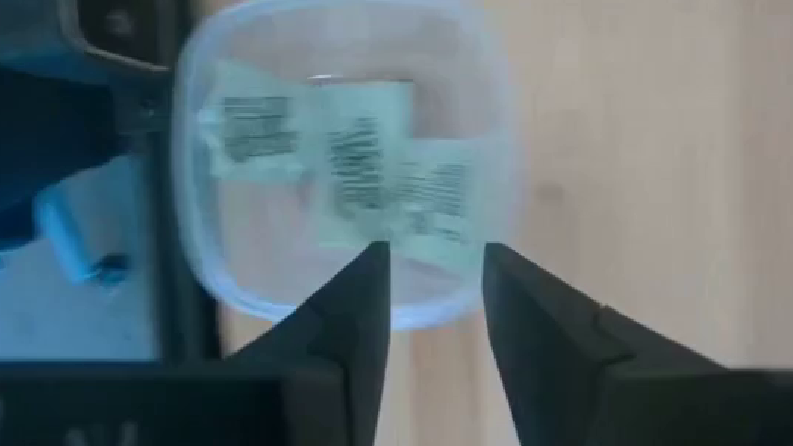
[INFO] tool tip to the pale green packet at <253, 112> along axis: 3 centimetres
[INFO] EE vertical move in image to aim at the pale green packet at <253, 112>: up
[INFO] the pale green packet at <253, 112> lateral offset: 5 centimetres left
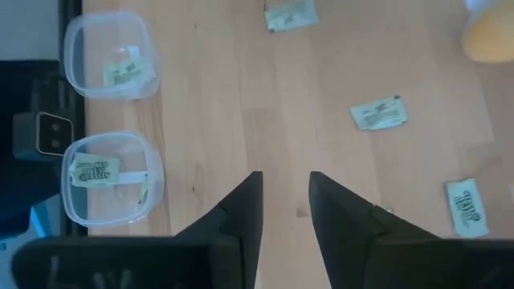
[INFO] tool tip to the pale green packet at <93, 168> along axis: 14 centimetres
[INFO] the pale green packet at <93, 168> lateral offset: 17 centimetres left
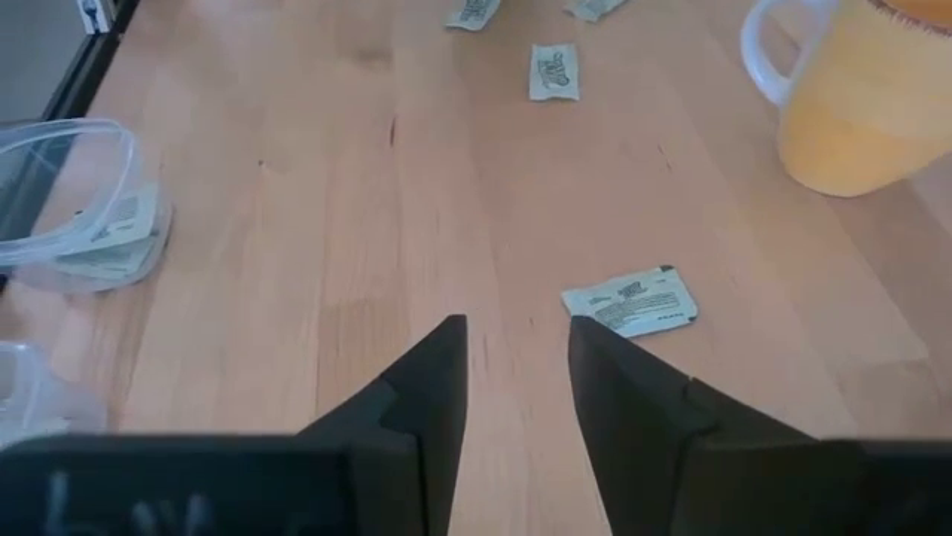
[INFO] tool tip to the cup at <860, 97> along axis: 13 centimetres
[INFO] the cup at <860, 97> lateral offset: 16 centimetres right
